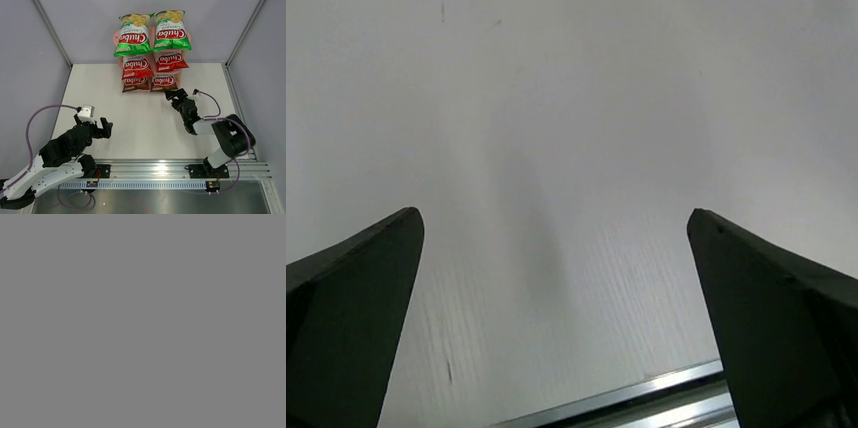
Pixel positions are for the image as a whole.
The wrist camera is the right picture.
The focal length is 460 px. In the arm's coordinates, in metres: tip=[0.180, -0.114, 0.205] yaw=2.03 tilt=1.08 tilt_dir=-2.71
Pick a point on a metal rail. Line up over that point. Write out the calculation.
Metal rail: at (658, 405)
Spot straight below the gripper: (550, 244)
Offset right in the image ≈ 0.079 m
Offset up in the image ≈ -0.113 m
Image right, in the arm's axes = (cos(yaw), sin(yaw)) = (cos(2.03), sin(2.03)) = (-0.443, 0.896)
Image up, in the arm's axes = (-sin(yaw), cos(yaw)) = (-0.896, -0.443)
Move = offset right × image right + offset up × image up = 0.079 × (-0.443, 0.896) + (-0.113) × (-0.896, -0.443) = (0.066, 0.121) m
New position = tip + move = (0.180, -0.114) + (0.066, 0.121) = (0.246, 0.007) m
Length of the move = √(0.066² + 0.121²) = 0.138 m
Already lined up (within 0.02 m)? 0.138 ≥ 0.02, so no
